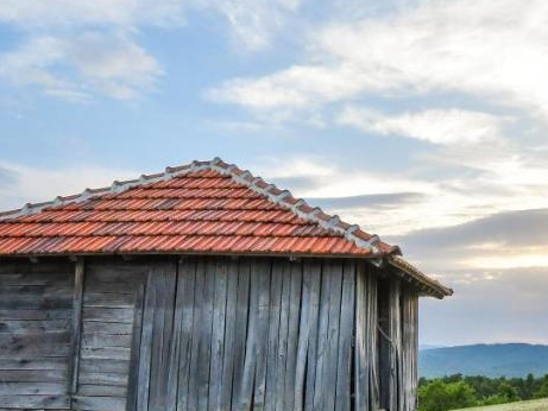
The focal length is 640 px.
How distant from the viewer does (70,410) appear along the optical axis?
1093cm

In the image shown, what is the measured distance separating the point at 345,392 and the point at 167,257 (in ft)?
11.6

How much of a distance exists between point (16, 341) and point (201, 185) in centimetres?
385

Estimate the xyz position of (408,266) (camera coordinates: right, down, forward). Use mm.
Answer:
(2446, 1136, 11254)

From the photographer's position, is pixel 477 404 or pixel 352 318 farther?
pixel 477 404

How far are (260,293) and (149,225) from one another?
2.28 meters

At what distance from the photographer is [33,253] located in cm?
1112

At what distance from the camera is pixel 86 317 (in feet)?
36.7

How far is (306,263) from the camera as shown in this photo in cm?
1038

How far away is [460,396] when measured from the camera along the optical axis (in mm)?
37533

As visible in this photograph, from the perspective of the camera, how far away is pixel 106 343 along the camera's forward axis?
36.0ft

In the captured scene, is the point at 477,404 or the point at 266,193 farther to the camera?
the point at 477,404

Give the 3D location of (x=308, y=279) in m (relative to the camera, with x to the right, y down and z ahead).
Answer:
(0.63, 1.22, 10.38)

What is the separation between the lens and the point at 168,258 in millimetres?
10952

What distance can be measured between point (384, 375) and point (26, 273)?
20.5ft

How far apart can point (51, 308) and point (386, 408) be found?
5888 millimetres

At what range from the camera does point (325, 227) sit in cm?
1045

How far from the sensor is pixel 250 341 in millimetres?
10374

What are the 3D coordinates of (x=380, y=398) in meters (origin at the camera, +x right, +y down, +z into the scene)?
(2.01, 3.61, 11.57)

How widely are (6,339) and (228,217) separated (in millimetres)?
3877
